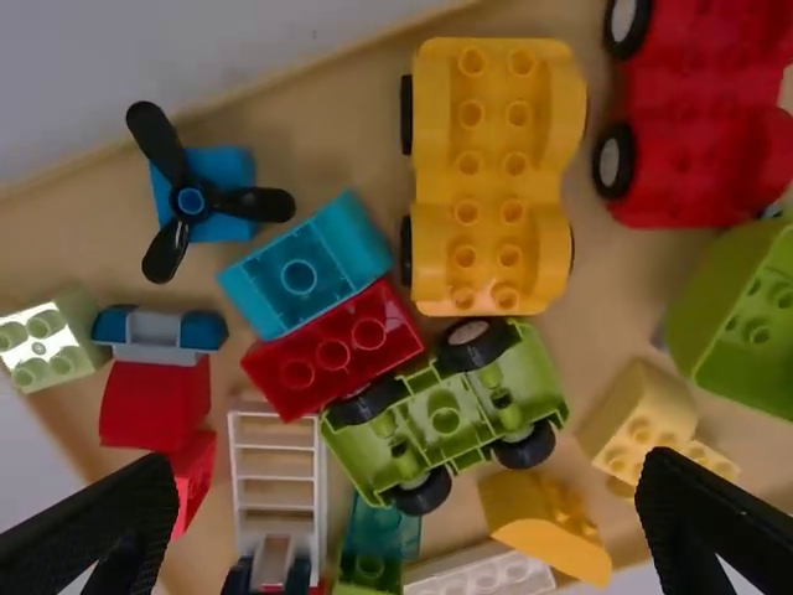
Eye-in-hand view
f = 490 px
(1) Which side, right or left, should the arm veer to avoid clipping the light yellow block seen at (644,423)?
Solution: Left.
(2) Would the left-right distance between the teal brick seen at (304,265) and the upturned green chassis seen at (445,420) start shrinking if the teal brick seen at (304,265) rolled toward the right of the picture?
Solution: Yes.
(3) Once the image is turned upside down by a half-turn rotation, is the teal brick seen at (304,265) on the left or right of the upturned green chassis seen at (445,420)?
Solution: Right.
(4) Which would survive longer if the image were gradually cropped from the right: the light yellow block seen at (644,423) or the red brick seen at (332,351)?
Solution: The red brick.
